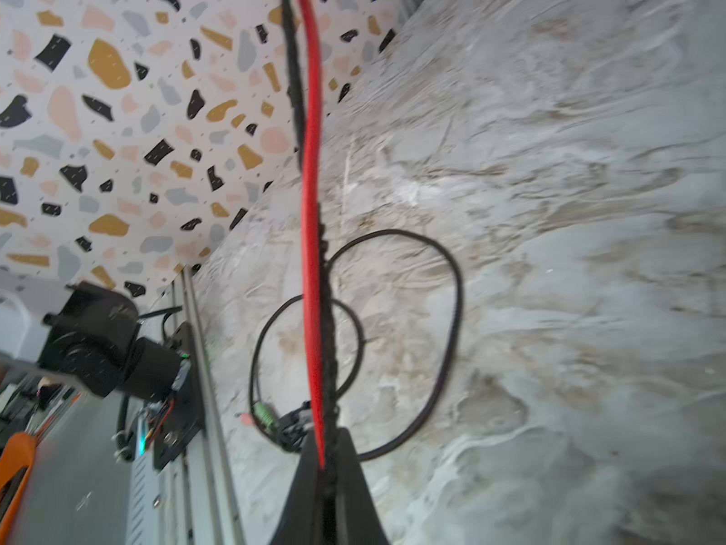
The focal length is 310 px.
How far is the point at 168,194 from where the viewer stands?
56.3 cm

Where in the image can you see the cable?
(458, 293)

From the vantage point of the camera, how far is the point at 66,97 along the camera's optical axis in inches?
17.46

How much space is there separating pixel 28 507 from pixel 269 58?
2.742 feet

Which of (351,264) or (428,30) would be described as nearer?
(351,264)

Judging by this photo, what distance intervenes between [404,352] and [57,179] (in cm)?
63.8

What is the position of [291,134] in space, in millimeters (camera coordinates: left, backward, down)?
(161, -653, -283)

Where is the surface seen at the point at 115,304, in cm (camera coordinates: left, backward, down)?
(27.2, -30.6, 3.3)

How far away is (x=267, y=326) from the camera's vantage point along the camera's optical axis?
334 millimetres

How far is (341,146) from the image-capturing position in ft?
1.603

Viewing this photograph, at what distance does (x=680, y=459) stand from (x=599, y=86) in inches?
9.86

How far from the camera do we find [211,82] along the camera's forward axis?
0.545 metres

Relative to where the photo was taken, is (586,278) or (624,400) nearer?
(624,400)

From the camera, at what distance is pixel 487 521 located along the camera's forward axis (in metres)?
0.155

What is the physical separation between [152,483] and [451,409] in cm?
31.6

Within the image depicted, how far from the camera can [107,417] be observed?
1.432ft

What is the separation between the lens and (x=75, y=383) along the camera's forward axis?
273 millimetres
